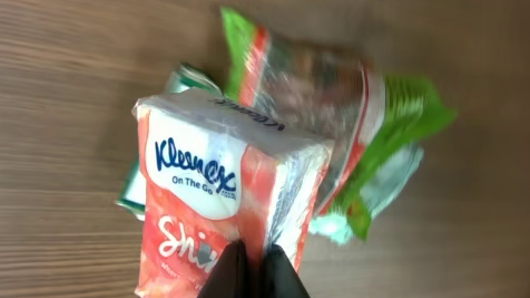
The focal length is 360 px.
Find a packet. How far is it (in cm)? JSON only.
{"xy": [306, 83], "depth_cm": 22.4}
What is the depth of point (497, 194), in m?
0.416
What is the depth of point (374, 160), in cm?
23.7
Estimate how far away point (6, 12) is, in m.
0.195
